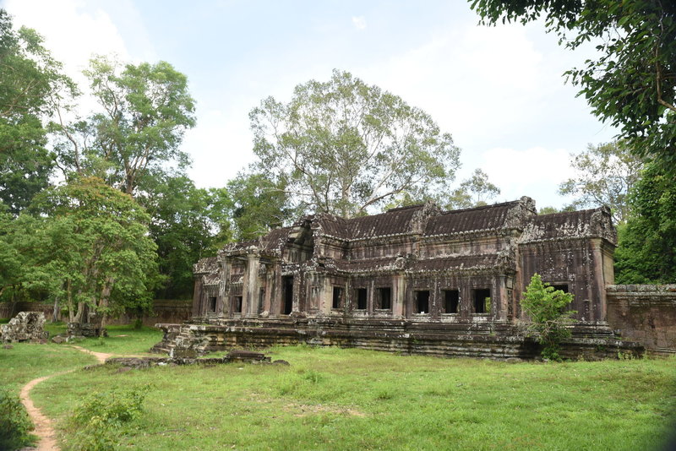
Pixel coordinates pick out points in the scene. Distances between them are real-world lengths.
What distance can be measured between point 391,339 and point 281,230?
12.1 metres

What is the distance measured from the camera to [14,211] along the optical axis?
3244 centimetres

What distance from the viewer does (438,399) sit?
921 cm

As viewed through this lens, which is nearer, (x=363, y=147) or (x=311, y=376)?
(x=311, y=376)

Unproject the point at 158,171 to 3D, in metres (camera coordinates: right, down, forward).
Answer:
(-13.73, -4.17, 37.69)

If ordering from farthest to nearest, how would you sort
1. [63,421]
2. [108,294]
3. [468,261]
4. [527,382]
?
[108,294], [468,261], [527,382], [63,421]

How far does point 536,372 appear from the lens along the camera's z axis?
12234 millimetres

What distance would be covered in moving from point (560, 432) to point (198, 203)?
35078 millimetres

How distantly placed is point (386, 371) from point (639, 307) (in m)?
9.96

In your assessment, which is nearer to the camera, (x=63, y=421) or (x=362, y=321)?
(x=63, y=421)

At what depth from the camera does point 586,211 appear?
63.1 feet

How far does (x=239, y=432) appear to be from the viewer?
23.4 ft

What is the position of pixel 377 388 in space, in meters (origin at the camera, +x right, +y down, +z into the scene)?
(0.82, 3.43, 10.34)

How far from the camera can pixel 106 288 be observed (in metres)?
30.5

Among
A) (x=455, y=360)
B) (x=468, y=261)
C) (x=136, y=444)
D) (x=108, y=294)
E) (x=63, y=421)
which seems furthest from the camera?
(x=108, y=294)

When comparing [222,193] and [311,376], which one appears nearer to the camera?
[311,376]

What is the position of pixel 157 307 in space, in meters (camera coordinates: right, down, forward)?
(-14.98, 6.77, 40.94)

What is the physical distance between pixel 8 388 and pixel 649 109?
13917 millimetres

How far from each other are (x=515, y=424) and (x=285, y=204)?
33752mm

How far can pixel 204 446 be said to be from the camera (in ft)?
21.7

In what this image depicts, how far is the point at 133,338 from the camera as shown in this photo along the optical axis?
2909cm

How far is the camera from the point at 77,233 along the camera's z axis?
2558 centimetres

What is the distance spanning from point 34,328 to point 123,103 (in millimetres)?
18933
